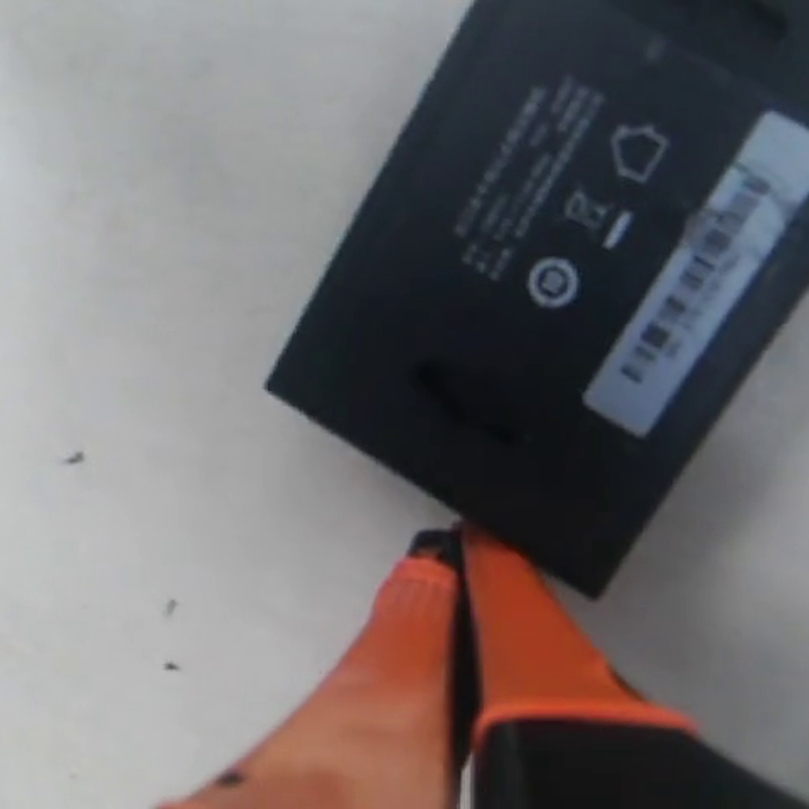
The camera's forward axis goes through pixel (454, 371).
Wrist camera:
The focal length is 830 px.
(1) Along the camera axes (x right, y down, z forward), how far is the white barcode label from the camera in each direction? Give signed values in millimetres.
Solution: (31, -7, 100)
